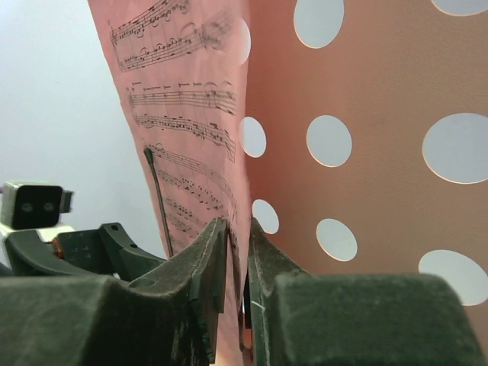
1. If the image centre were the origin and the x-axis pointed right, would the music rack at <366, 184>'s x value be negative or positive?
Positive.
2. Which way must the camera pan, right or left, for the music rack at <366, 184> to leave the frame without ever passing the middle?
Left.
